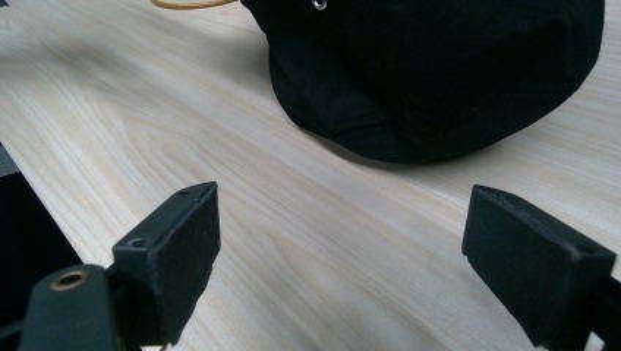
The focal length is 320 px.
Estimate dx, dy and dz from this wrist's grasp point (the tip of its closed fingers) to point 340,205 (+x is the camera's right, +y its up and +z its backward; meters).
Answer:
(0.007, -0.006, -0.047)

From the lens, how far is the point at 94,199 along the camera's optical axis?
179 millimetres

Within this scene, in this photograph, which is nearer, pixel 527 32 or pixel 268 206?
pixel 527 32

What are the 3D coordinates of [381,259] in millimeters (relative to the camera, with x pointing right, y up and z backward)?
(31, -36, -138)

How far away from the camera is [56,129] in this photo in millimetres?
229

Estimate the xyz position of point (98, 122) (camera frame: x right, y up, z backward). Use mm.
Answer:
(-154, 40, -231)

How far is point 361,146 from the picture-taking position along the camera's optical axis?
16.7 cm

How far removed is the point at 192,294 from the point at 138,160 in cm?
14.9

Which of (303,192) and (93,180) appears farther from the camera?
(93,180)

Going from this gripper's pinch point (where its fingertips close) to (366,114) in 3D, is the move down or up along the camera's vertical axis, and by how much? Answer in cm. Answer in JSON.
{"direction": "up", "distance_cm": 3.9}

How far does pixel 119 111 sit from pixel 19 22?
0.30 m

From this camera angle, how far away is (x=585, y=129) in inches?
6.95

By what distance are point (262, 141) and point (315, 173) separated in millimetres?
44

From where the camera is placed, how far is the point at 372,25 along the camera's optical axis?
0.13m

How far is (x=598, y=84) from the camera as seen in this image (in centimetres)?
20.2

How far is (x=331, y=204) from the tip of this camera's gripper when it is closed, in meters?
0.05

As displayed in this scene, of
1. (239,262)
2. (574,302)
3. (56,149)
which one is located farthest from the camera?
(56,149)

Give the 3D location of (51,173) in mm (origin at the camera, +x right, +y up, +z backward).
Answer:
(-161, 2, -197)

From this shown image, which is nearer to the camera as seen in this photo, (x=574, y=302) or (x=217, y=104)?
(x=574, y=302)

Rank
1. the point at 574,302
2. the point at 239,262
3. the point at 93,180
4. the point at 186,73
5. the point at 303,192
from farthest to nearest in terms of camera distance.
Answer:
the point at 186,73 → the point at 93,180 → the point at 303,192 → the point at 239,262 → the point at 574,302

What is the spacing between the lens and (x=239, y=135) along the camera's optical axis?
20.3cm

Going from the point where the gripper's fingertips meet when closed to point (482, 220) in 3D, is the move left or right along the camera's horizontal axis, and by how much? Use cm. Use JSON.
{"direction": "right", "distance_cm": 3.9}

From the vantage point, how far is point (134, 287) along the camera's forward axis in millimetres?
62

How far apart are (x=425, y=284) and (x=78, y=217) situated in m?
0.18

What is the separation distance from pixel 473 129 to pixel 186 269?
13.3 centimetres

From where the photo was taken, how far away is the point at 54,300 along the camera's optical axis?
0.05 m

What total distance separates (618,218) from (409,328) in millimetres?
108
